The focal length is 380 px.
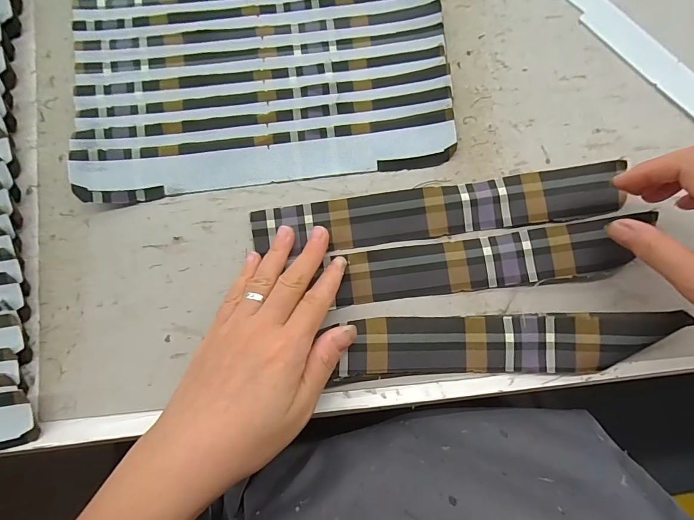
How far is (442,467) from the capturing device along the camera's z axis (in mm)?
199

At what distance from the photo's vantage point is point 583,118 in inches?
10.90

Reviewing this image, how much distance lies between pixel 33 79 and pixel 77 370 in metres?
0.207

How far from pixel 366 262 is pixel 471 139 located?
0.118 meters

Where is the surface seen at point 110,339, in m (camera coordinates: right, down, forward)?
(-0.158, 0.053, 0.252)

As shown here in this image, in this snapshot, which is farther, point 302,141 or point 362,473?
point 302,141

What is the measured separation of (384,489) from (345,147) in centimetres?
21.0

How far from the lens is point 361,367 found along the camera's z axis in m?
0.240

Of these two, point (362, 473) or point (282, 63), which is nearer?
point (362, 473)

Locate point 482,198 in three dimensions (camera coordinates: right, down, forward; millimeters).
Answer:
(95, -43, 264)

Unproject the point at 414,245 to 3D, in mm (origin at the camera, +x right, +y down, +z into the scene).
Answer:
(47, -10, 266)

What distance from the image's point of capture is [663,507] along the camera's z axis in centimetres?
17.7

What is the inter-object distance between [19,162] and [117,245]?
8.8 cm

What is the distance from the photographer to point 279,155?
26.6 centimetres

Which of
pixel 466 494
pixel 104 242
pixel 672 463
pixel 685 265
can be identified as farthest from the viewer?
pixel 672 463

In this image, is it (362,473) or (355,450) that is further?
(355,450)

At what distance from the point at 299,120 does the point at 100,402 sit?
9.21 inches

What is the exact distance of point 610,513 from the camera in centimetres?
17.7

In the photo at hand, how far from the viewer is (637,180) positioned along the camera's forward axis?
0.228 metres

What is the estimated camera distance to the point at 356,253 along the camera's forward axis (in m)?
0.264

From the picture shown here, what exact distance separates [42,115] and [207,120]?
0.383 ft

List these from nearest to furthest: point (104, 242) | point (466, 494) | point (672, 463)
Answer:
point (466, 494), point (104, 242), point (672, 463)

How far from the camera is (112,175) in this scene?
0.838 ft
